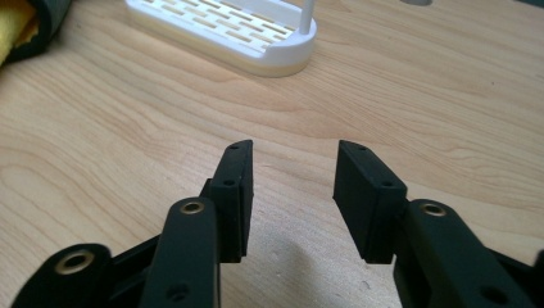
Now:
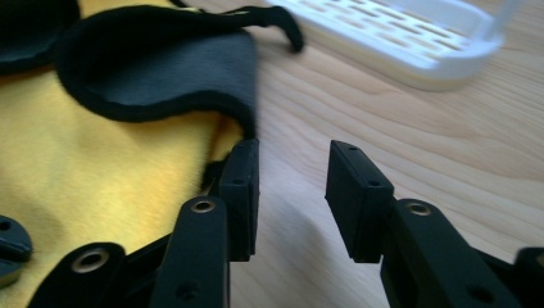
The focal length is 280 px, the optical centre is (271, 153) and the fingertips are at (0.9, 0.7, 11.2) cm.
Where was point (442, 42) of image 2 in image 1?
[277, 37]
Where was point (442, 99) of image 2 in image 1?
[278, 83]
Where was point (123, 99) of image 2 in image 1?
out of view
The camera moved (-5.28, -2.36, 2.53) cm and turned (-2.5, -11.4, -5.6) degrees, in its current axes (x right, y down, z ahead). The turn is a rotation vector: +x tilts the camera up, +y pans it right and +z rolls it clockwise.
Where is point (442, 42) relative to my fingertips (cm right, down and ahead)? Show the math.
In image 1: (277, 37)
Lens distortion: small
Without the rotation = (277, 37) rotated by (2.5, 11.4, 5.6) degrees = (347, 23)
Disparity in x = 347 - 442 = -95 px
Pixels from centre = 347 - 271 = 76 px
Depth = (focal length * move right - pixels from centre * move ahead) / disparity = (280 * (-5.28) - 76 * 2.53) / (-95) = (-1478.4 - 192.28) / (-95) = -1670.68 / (-95) = 17.6 cm
Right of the camera = (x - centre x) * depth / focal length = (442 - 271) * 17.6 / 280 = 10.7 cm
Down from the camera = (y - centre y) * depth / focal length = (42 - 153) * 17.6 / 280 = -7.0 cm
Offset = (right, down, depth) - fingertips = (10.7, -7.0, 17.6) - (0.9, 0.7, 11.2) = (9.8, -7.7, 6.4) cm
If I closed now, would that point be between the fingertips? no
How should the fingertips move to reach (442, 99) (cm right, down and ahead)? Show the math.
In image 1: (278, 83)
Lens distortion: small
Without the rotation = (278, 83) rotated by (2.5, 11.4, 5.6) degrees = (343, 72)
Disparity in x = 343 - 442 = -99 px
Pixels from centre = 343 - 271 = 72 px
Depth = (focal length * move right - pixels from centre * move ahead) / disparity = (280 * (-5.28) - 72 * 2.53) / (-99) = (-1478.4 - 182.16) / (-99) = -1660.56 / (-99) = 16.8 cm
Right of the camera = (x - centre x) * depth / focal length = (442 - 271) * 16.8 / 280 = 10.3 cm
Down from the camera = (y - centre y) * depth / focal length = (99 - 153) * 16.8 / 280 = -3.2 cm
Offset = (right, down, depth) - fingertips = (10.3, -3.2, 16.8) - (0.9, 0.7, 11.2) = (9.4, -3.9, 5.6) cm
If I closed now, would that point be between the fingertips? no
